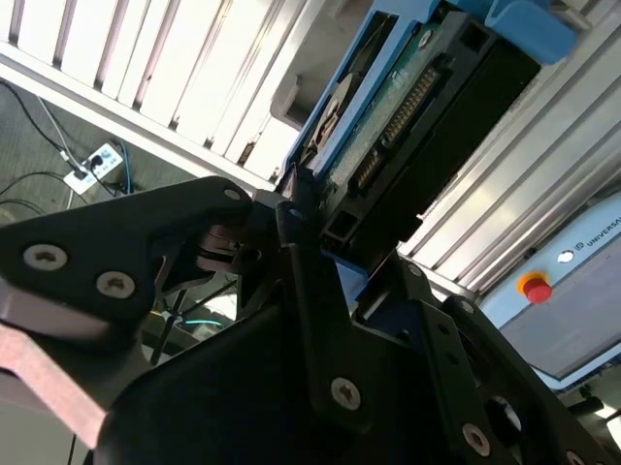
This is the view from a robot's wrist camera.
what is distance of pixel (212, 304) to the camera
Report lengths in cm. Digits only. 164.9
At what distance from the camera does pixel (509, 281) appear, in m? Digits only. 0.475
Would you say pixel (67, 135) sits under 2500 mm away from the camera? yes
